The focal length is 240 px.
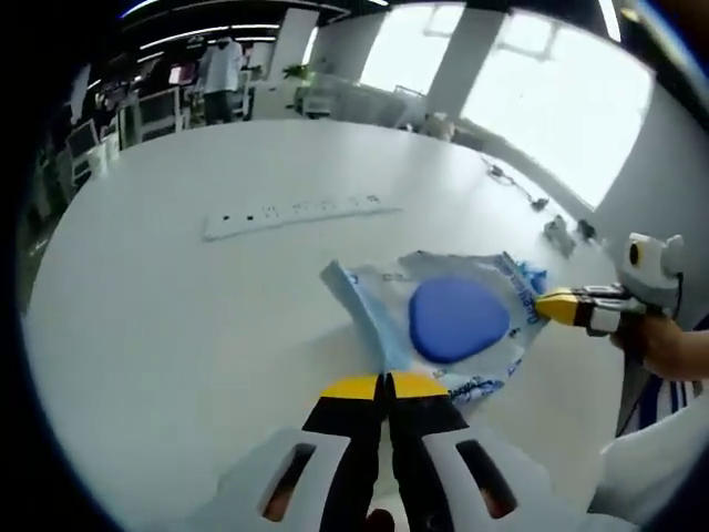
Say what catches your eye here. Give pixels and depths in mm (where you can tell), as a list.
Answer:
- white power strip (294,211): 302 mm
- clear plastic bag (454,321)
- white table (166,321)

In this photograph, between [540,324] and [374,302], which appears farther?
[540,324]

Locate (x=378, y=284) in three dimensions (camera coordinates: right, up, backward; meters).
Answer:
(0.001, -0.008, -0.169)

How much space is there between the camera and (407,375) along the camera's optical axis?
0.340ft

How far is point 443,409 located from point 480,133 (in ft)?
8.647

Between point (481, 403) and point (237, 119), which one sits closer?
point (481, 403)

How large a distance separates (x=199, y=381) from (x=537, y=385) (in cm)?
35.2

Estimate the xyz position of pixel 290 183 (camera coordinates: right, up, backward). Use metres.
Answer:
(-0.143, 0.149, -0.349)

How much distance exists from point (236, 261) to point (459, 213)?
1.349 feet

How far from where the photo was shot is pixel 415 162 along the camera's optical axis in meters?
0.605

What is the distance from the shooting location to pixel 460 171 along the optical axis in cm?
70.2

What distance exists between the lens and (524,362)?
23.6 cm

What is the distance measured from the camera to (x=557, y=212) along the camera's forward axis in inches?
39.58

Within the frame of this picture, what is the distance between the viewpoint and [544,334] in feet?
0.929

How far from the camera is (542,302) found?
195 mm

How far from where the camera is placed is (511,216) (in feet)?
1.871

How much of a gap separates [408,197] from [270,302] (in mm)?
320

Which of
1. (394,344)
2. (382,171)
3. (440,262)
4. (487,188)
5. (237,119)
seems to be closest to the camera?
(394,344)
